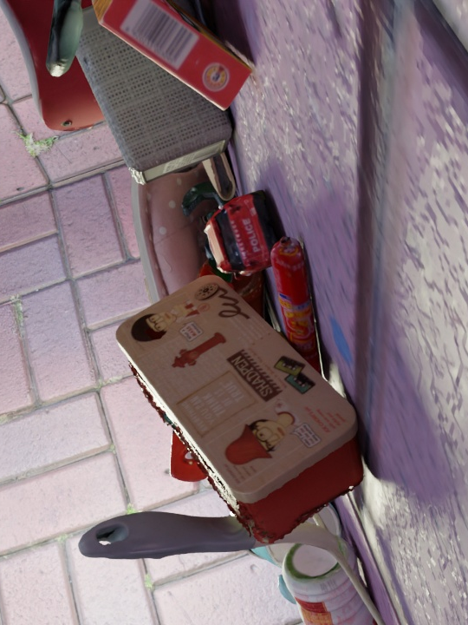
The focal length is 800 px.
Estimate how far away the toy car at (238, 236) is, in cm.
54.2
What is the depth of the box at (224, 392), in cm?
50.9
